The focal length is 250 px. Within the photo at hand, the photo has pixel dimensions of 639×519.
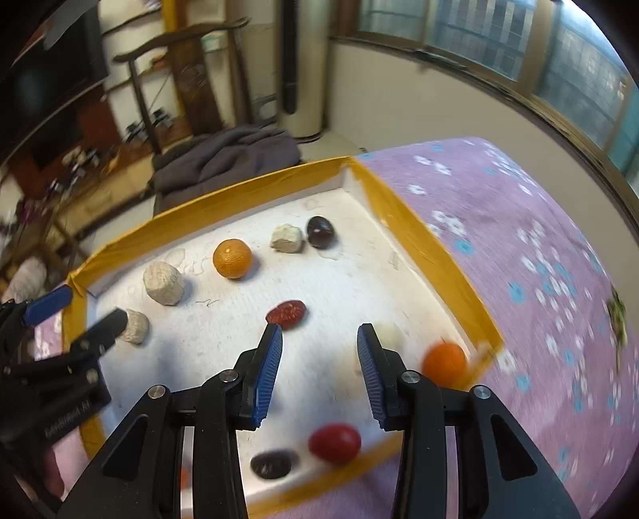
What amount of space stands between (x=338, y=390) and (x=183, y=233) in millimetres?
188

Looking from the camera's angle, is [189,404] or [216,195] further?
[216,195]

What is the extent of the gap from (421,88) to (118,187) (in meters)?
1.868

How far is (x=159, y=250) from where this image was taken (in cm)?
19.9

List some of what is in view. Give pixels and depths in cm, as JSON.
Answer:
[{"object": "red cherry tomato", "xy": [335, 443], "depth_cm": 11.7}, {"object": "dark chestnut", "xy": [322, 238], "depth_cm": 20.7}, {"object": "red date", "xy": [286, 313], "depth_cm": 17.1}]

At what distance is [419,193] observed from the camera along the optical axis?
0.281 m

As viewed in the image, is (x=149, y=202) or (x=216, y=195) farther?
(x=149, y=202)

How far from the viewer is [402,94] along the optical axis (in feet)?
3.610

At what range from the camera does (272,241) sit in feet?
0.655

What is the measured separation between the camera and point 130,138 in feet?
3.726

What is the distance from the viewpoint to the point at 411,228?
0.200 metres

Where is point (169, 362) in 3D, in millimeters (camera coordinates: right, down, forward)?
(-115, 75, 155)

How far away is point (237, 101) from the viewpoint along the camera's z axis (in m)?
1.423

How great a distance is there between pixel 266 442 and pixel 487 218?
0.343m

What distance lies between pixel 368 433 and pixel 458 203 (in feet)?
0.925

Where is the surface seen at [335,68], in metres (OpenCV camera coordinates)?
(0.132, -1.446, 1.359)

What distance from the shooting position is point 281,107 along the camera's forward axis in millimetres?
1511

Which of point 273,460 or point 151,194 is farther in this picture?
point 151,194
